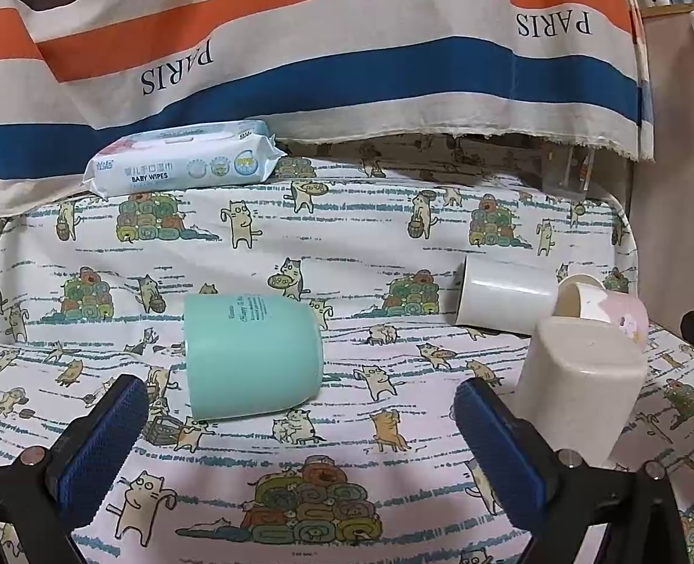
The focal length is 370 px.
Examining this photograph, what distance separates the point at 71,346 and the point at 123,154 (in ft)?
0.760

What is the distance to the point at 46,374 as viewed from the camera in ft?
0.830

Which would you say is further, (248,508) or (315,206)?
(315,206)

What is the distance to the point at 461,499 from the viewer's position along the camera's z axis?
185 millimetres

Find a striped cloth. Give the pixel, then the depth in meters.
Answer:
[277,14], 0.336 meters

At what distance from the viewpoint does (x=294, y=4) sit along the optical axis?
330 millimetres

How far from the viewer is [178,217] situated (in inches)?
13.52

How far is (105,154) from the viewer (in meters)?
0.304

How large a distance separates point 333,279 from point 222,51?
0.305 m

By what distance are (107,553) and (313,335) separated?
0.190 m

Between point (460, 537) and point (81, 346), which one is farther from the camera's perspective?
point (81, 346)

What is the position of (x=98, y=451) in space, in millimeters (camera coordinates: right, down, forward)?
(-57, 41, 64)

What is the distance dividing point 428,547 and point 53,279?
1.480 ft

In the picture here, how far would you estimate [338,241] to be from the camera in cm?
38.6

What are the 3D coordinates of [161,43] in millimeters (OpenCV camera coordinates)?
(-220, -299, 337)

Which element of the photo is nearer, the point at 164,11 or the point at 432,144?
the point at 164,11

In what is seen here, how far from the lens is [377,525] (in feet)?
0.553

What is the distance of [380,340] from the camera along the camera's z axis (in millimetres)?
371

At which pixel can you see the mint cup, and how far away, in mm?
[252,355], 215 mm
